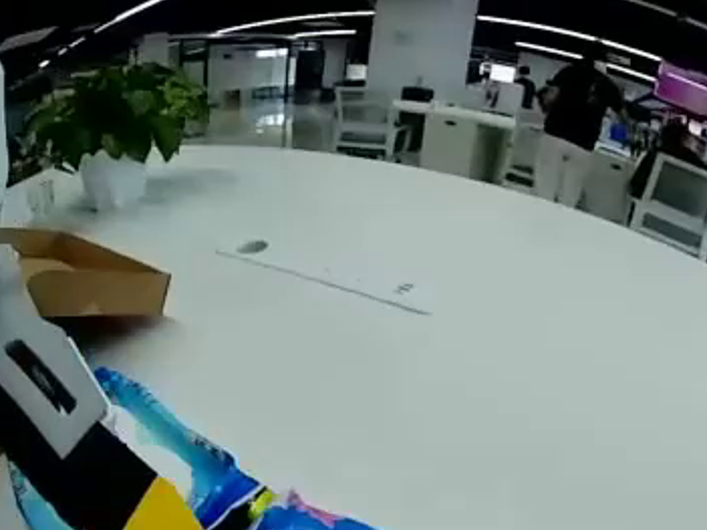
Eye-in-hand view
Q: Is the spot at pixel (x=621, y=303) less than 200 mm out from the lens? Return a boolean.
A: false
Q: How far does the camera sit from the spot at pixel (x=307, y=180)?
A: approx. 869 mm
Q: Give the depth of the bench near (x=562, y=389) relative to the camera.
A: approx. 314 mm
